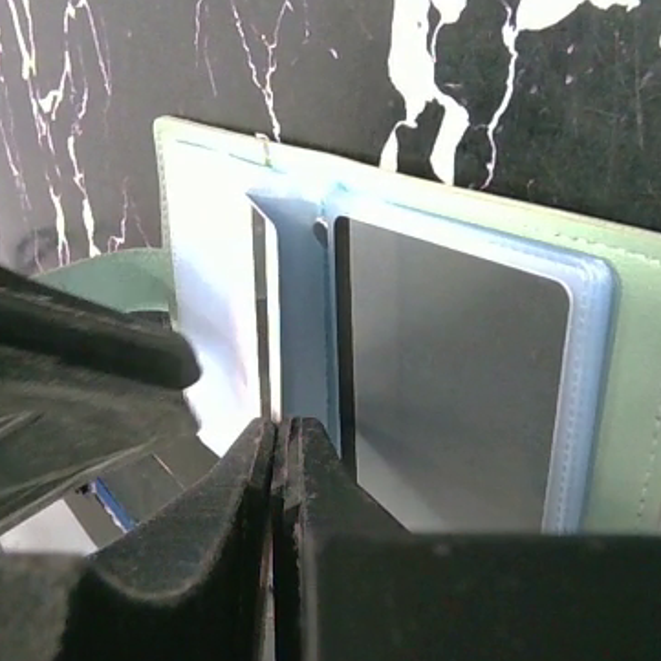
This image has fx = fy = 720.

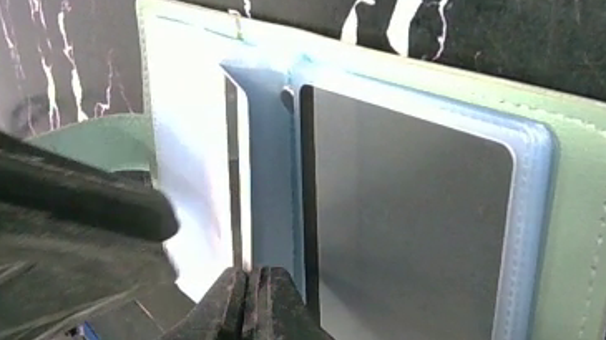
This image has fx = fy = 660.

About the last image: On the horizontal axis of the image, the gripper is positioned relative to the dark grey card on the left.
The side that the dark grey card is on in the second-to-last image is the right.
